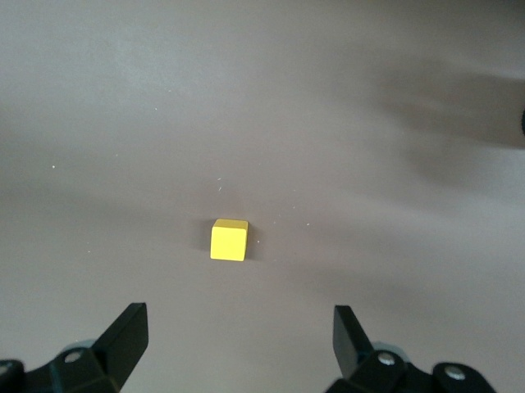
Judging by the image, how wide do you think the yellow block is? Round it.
About 2 in.

